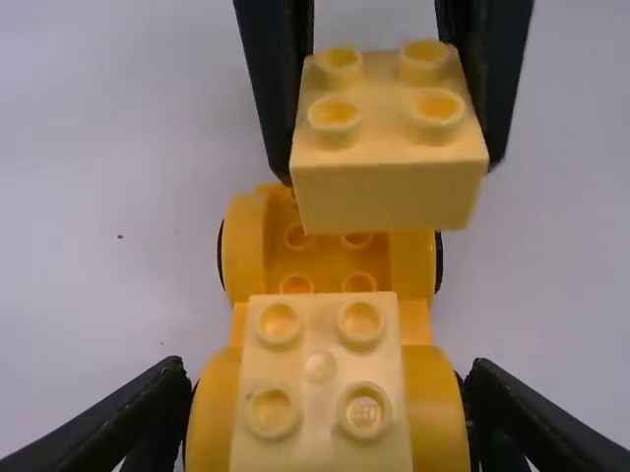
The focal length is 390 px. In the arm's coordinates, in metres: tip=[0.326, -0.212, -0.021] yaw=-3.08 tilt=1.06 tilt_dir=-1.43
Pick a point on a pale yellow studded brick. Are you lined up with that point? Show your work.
Pale yellow studded brick: at (320, 366)
Where the gripper would land if lowered straight down: (325, 379)
Gap right in the image ≈ 0.003 m
Gap up in the image ≈ -0.003 m
Image right, in the arm's axes = (cos(yaw), sin(yaw)) = (cos(-3.08), sin(-3.08)) = (-0.998, -0.062)
Image up, in the arm's axes = (-sin(yaw), cos(yaw)) = (0.062, -0.998)
Move = gap right × image right + gap up × image up = 0.003 × (-0.998, -0.062) + (-0.003) × (0.062, -0.998) = (-0.003, 0.003) m
New position = tip + move = (0.326, -0.212) + (-0.003, 0.003) = (0.323, -0.209) m
Length of the move = √((-0.003)² + 0.003²) = 0.004 m
Lined up (within 0.02 m)? 0.004 < 0.02, so yes
